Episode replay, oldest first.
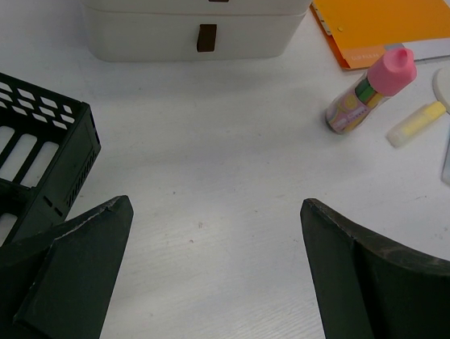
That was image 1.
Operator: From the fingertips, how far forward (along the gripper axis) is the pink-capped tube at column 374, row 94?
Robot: 210 mm
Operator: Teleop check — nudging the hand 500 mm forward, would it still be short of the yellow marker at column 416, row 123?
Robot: no
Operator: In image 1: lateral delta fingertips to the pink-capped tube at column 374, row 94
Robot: 171 mm to the right
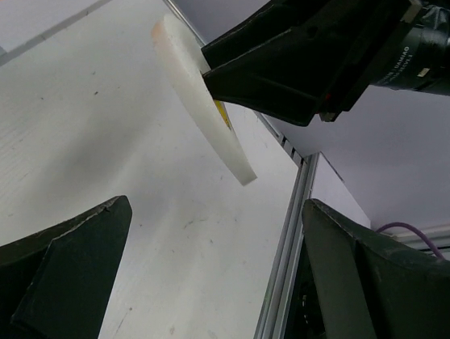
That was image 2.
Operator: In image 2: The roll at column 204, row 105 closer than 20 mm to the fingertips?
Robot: no
